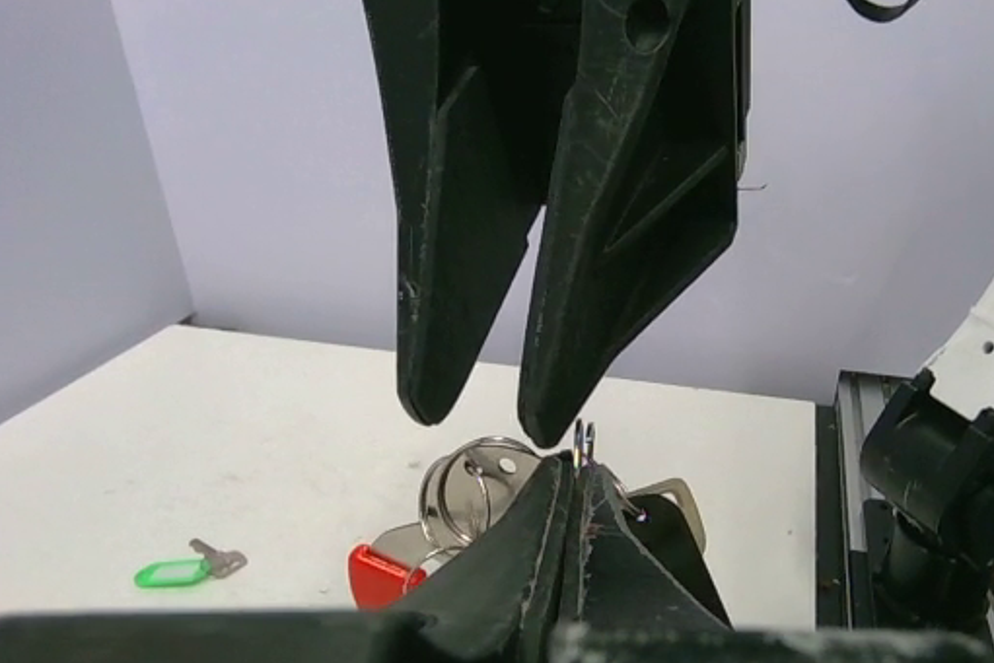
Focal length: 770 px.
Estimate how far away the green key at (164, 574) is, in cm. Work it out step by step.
Real size: about 4.8 cm
Endpoints: (134, 577), (208, 571)
Apparent size = sqrt((208 - 134)^2 + (577 - 571)^2) = 74 px
Distance from the camera = focal length * real size / apparent size = 770 * 4.8 / 74 = 49.9 cm
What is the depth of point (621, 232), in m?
0.158
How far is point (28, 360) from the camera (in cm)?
69.8
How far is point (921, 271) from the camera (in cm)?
68.4
